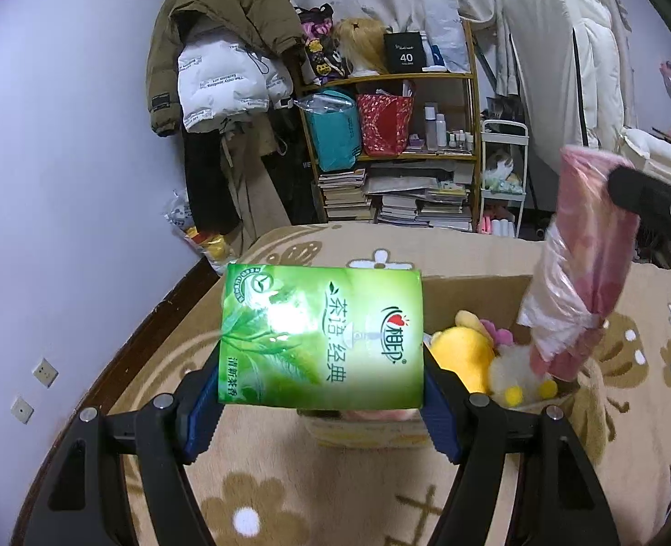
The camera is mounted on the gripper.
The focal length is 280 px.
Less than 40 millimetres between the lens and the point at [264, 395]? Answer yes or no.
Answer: No.
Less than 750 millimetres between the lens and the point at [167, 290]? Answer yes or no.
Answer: No.
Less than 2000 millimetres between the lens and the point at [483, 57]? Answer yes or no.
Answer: Yes.
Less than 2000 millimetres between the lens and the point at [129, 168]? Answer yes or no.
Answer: Yes.
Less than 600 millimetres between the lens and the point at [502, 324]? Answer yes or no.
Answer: Yes.
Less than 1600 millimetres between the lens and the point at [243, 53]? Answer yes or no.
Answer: Yes.
